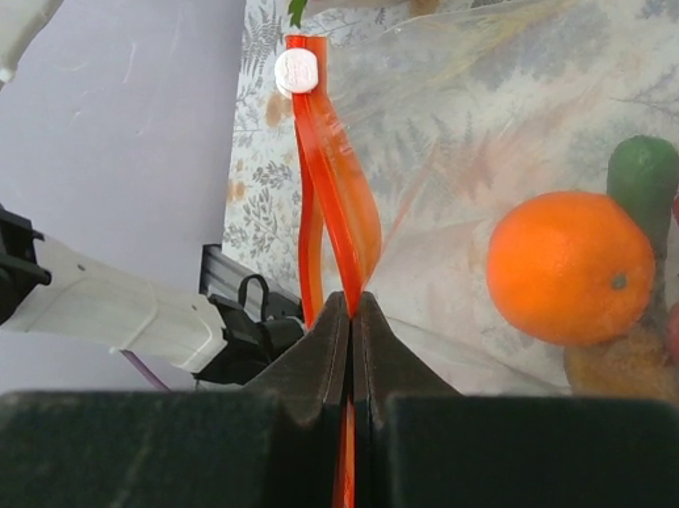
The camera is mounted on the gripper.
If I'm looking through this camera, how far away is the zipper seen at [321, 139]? 14.1 cm
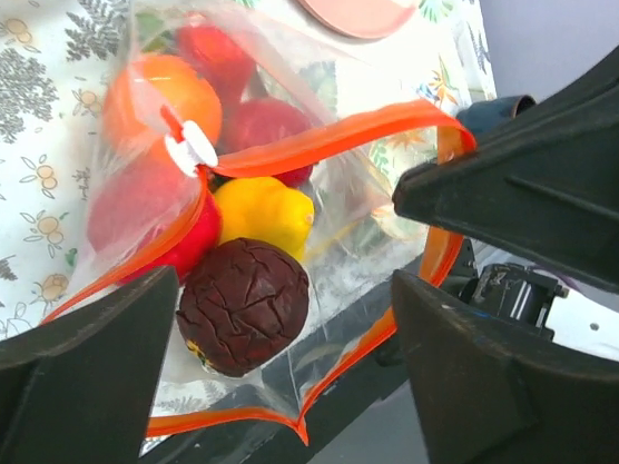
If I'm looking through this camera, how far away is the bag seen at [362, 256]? 47.8 cm
